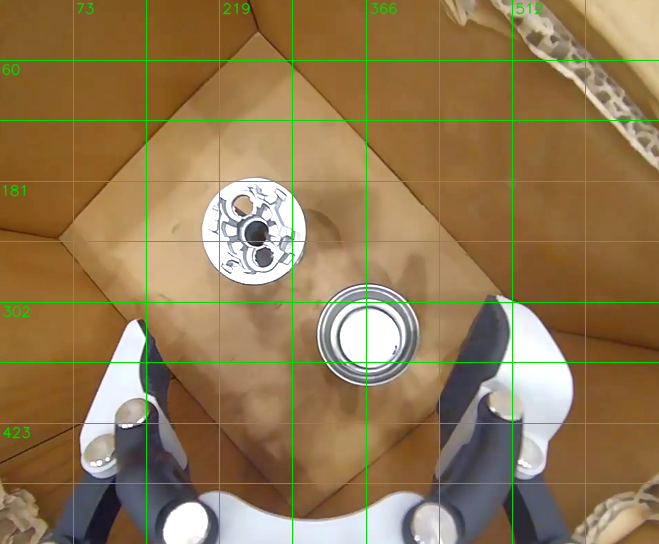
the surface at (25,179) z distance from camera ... 19.8 cm
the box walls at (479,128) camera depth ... 13.5 cm
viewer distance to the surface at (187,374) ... 24.7 cm
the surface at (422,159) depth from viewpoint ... 19.3 cm
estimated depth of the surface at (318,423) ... 23.9 cm
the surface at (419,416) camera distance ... 23.5 cm
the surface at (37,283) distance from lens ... 20.6 cm
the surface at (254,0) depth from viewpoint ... 21.3 cm
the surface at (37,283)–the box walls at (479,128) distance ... 26.7 cm
